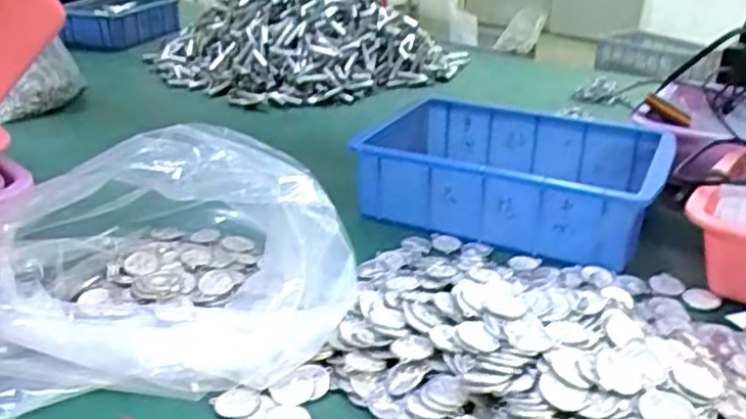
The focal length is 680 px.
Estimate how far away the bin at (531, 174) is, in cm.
72.3
